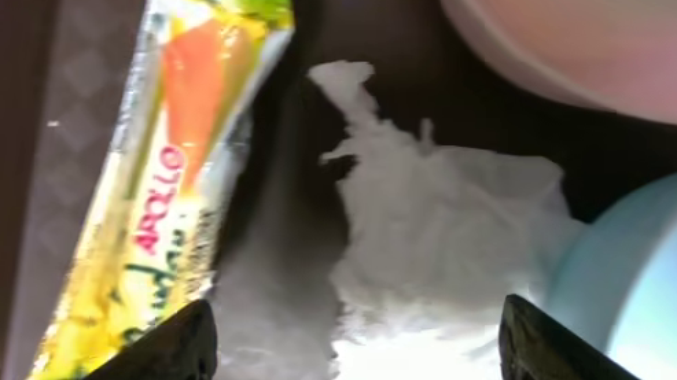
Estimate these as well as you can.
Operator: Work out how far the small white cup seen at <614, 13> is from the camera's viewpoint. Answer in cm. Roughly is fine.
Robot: Approximately 13 cm
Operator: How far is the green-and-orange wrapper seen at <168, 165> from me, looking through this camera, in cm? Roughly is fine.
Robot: Approximately 13 cm
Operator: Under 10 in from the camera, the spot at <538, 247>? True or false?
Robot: True
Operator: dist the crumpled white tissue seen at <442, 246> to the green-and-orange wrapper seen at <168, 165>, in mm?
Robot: Approximately 84 mm
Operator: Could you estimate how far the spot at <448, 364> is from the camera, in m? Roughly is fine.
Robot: Approximately 0.14 m
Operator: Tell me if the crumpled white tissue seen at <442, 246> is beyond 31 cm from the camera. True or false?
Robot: False
